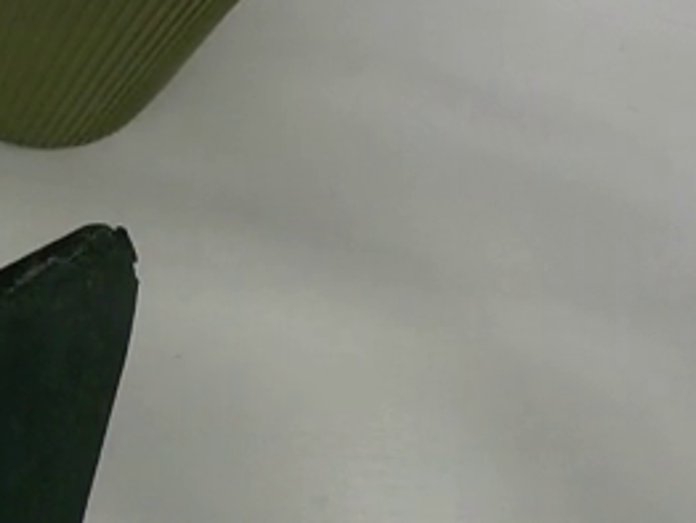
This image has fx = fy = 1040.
| range to the spot at column 636, row 351 | 55.4 cm |
| point-to-point distance the spot at column 123, row 91–the spot at column 359, row 505 | 19.2 cm |
| front-most of the spot at column 660, row 134, the spot at column 197, row 516 | the spot at column 197, row 516 |
| the spot at column 224, row 457 depth (from camera) | 42.3 cm |
| estimated depth of the spot at column 444, row 165 | 54.1 cm |
| the spot at column 359, row 505 depth | 44.3 cm |
| the spot at column 123, row 91 range from camera | 41.1 cm |
